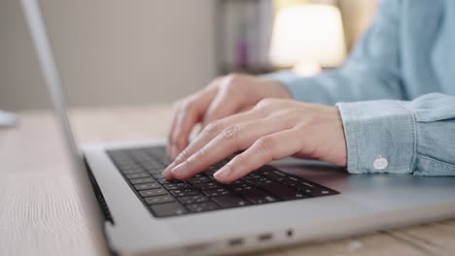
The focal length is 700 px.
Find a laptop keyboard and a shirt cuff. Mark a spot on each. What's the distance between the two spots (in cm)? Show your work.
Laptop keyboard: pixel (206, 185), depth ≈ 48.7 cm
Shirt cuff: pixel (379, 137), depth ≈ 52.6 cm
Difference in the image plane ≈ 13.3 cm
Depth difference = 52.6 - 48.7 = 3.9 cm
Distance = √(difference in the image plane² + depth difference²) = √(13.3² + 3.9²) = 13.9 cm
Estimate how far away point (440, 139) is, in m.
0.522
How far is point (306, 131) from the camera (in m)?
0.527
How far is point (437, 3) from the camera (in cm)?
76.5
